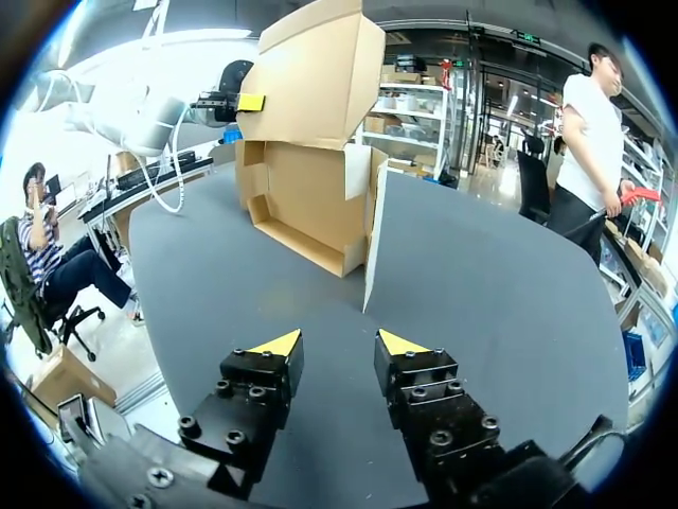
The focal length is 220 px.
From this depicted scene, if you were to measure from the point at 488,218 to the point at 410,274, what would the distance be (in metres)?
0.296

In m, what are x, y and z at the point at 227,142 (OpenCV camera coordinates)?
(-1.235, -1.213, 1.965)

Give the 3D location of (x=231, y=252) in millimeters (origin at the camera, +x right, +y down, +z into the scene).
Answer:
(-149, -3, 278)

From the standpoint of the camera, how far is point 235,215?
1.228 ft

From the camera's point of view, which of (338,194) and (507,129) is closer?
(338,194)

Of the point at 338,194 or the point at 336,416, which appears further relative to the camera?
the point at 338,194

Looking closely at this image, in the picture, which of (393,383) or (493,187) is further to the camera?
(493,187)

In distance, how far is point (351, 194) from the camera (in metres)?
0.198

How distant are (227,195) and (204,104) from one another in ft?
0.864

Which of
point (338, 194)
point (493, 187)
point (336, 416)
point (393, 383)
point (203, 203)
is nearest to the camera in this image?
point (393, 383)

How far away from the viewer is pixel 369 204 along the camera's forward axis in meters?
0.221

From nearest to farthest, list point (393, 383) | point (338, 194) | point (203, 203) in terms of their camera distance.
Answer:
point (393, 383) → point (338, 194) → point (203, 203)

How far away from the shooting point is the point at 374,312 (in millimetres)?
203

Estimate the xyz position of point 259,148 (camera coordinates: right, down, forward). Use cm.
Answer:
(-12.5, -16.1, 29.6)

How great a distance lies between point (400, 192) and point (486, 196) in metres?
3.165

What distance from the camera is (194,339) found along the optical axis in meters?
0.162

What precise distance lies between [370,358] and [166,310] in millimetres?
217

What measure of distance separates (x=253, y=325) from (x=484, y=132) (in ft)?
19.245

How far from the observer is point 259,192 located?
1.142 feet

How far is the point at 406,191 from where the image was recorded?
1.622ft

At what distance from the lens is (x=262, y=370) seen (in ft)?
0.231

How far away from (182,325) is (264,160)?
262mm

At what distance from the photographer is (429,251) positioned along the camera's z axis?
0.288 m
